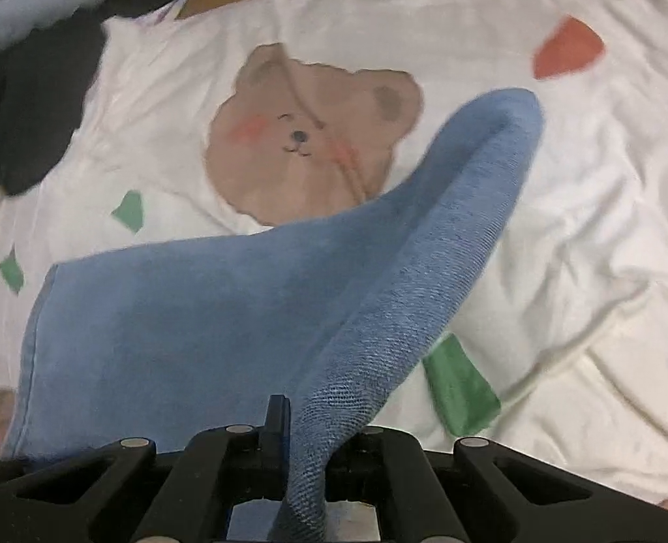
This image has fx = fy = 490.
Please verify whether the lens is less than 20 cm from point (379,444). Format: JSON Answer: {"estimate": true}
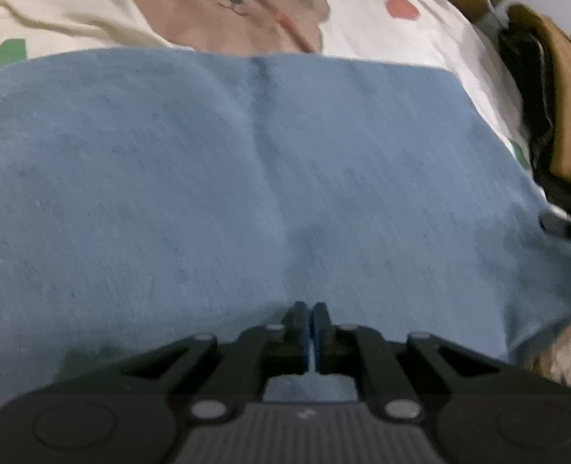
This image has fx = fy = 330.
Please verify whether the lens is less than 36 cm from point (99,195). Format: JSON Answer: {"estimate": true}
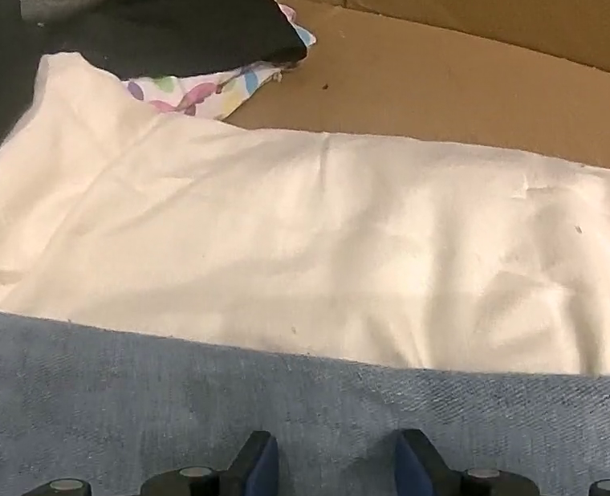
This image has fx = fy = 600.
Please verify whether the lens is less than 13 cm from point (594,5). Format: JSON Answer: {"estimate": false}
